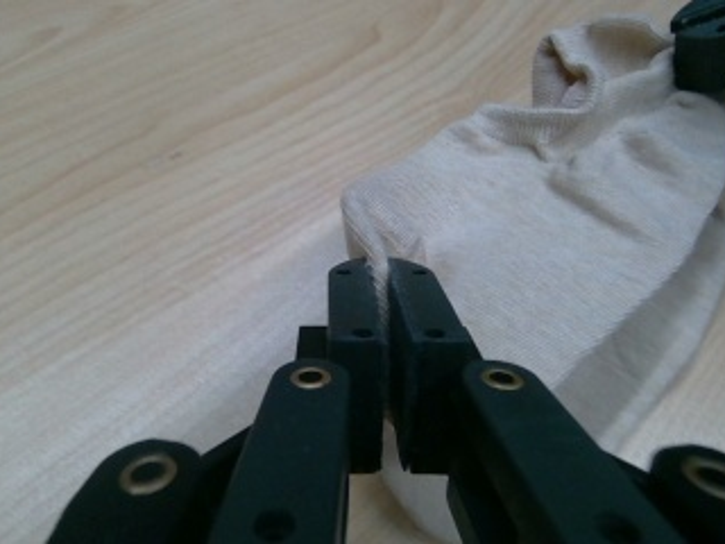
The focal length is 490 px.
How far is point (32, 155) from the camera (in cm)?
19.7
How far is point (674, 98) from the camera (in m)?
0.161
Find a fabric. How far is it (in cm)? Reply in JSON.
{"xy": [549, 205], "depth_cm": 14.3}
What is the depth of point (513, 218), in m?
0.139
